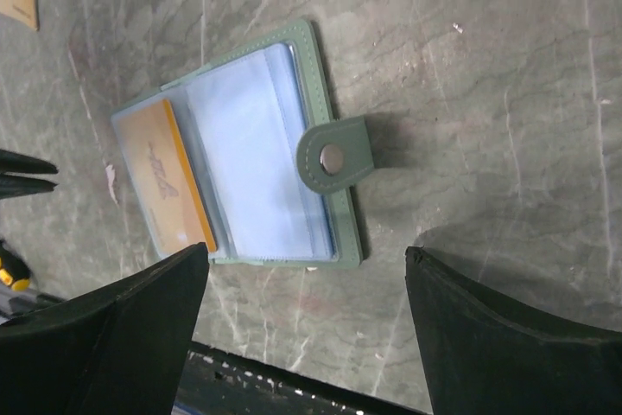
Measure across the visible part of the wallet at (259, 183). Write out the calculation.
Physical size ≈ 10.4 cm
Edge pixels: (216, 58), (288, 265)
Size in pixels = √((288 - 216)² + (265 - 58)²) = 219 px
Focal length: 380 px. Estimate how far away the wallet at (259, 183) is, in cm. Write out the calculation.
Depth = focal length · physical size / size in pixels = 380 · 10.4 / 219 = 18.0 cm
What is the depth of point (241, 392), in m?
0.257
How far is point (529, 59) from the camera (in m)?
0.112
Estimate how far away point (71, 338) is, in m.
0.068
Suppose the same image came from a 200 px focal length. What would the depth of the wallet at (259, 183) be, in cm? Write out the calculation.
Depth = focal length · physical size / size in pixels = 200 · 10.4 / 219 = 9.5 cm
